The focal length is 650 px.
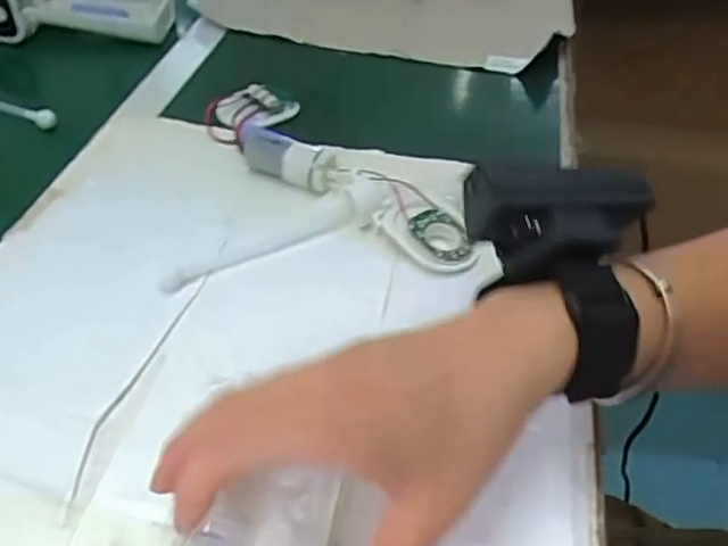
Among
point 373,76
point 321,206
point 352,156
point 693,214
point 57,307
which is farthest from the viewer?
point 693,214

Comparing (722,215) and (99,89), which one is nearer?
(99,89)

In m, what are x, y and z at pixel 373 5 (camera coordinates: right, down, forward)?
(0.010, -0.280, 0.684)

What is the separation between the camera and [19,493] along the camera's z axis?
0.277 metres

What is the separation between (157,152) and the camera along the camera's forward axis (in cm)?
44.6

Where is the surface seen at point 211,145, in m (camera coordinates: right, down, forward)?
(-0.108, -0.090, 0.461)

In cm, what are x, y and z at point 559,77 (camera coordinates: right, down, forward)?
(17.1, -17.1, 57.2)

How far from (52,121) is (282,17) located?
31.0cm

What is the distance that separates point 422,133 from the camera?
66.9 cm

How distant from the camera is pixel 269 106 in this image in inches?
19.15

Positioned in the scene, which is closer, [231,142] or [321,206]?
[321,206]

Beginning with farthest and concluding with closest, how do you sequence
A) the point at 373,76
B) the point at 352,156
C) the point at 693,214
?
the point at 693,214 > the point at 373,76 > the point at 352,156

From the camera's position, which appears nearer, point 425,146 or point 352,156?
point 352,156

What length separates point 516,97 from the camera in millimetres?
586

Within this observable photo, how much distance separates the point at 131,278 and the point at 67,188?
9.7cm

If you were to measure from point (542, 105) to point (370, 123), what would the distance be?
0.173m

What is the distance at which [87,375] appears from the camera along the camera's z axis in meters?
0.319

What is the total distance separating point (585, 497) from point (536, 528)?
0.028 metres

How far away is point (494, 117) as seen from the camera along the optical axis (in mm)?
625

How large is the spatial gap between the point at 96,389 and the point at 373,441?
0.546ft

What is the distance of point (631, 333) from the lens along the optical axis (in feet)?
0.781

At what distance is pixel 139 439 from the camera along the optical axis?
301mm

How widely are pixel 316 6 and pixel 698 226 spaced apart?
34.41 inches
